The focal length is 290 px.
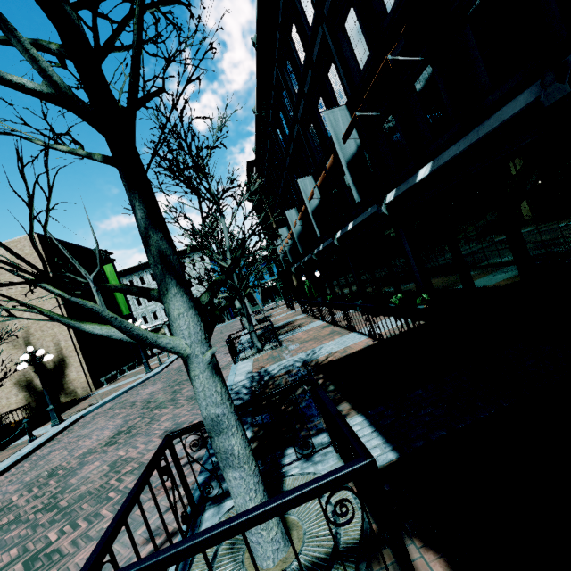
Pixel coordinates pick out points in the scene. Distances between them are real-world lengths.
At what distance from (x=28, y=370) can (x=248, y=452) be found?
2431cm

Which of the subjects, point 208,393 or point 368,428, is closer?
point 208,393

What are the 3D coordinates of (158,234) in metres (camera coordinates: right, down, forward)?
(-1.24, -0.50, 2.78)

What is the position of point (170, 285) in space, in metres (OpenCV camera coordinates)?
(-1.08, 0.00, 2.70)

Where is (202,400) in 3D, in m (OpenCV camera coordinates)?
(-0.77, 1.05, 2.62)

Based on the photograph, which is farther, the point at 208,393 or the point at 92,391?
the point at 92,391

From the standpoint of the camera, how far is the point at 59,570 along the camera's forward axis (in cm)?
371

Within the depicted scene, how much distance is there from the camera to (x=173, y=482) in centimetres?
338

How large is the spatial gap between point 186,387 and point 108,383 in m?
14.5

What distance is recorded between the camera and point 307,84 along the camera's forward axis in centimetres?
1124

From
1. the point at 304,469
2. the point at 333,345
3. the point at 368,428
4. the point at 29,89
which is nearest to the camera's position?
the point at 29,89

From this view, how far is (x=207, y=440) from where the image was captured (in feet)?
19.4

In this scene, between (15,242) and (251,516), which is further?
(15,242)

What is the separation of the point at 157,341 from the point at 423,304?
7.69 metres

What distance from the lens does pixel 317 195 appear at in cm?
1353

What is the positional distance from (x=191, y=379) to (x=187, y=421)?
573cm

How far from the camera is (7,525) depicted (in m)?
5.43

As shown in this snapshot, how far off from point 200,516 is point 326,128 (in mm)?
12217

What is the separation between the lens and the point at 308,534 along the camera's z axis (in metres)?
2.71

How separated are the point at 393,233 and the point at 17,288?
24.2 metres

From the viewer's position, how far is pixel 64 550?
4062 mm

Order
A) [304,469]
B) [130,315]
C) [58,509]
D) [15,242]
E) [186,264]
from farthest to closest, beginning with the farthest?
[186,264], [130,315], [15,242], [58,509], [304,469]

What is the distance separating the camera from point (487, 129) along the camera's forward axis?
475 centimetres
